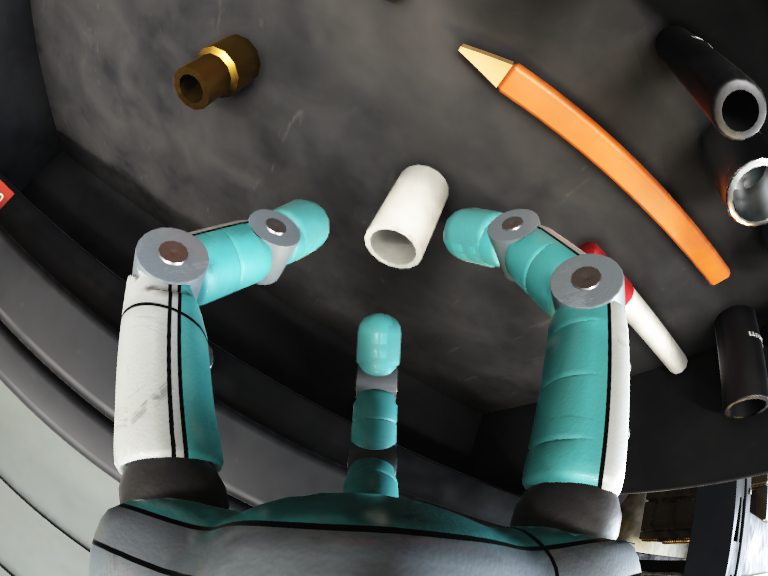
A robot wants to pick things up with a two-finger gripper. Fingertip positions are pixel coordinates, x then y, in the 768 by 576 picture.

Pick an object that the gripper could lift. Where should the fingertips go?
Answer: [[599, 194], [657, 144]]

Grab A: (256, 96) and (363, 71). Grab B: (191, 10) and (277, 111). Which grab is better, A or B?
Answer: B

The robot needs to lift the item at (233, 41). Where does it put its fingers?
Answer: [[206, 24], [253, 105]]

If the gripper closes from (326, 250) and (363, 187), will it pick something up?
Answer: No

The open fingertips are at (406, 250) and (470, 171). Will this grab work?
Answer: Yes

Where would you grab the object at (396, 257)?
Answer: [[369, 182], [458, 227]]

